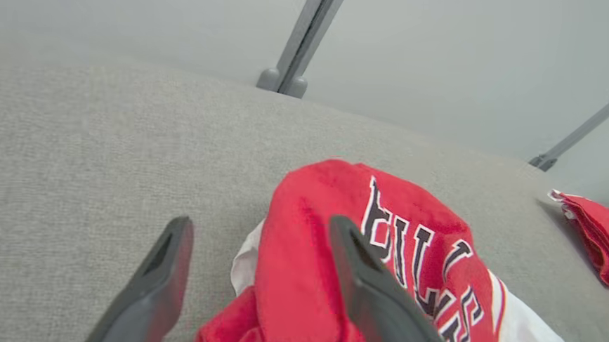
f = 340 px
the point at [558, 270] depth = 0.427 meters.
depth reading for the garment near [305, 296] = 0.161 meters.
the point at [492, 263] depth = 0.364 meters.
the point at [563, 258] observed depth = 0.456 meters.
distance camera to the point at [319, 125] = 0.418 meters.
